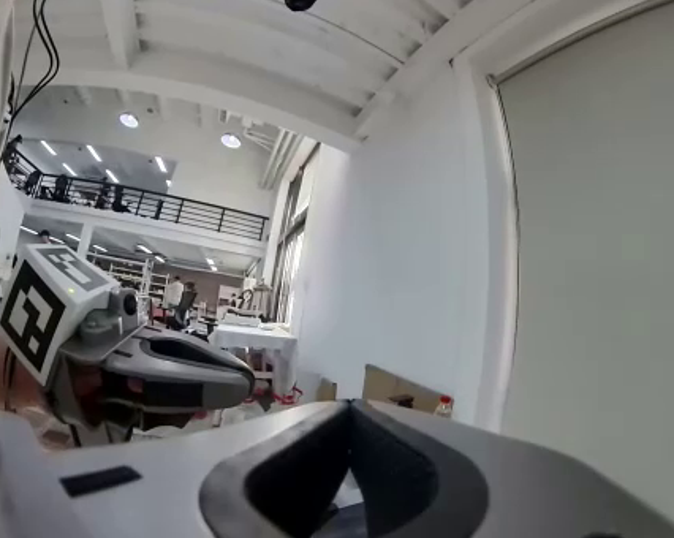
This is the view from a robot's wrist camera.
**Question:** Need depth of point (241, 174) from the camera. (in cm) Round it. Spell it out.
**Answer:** Six hundred ninety-nine centimetres.

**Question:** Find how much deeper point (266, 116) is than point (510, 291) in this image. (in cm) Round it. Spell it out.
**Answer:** Ninety-six centimetres.

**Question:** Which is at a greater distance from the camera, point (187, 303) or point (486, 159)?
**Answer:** Point (187, 303).

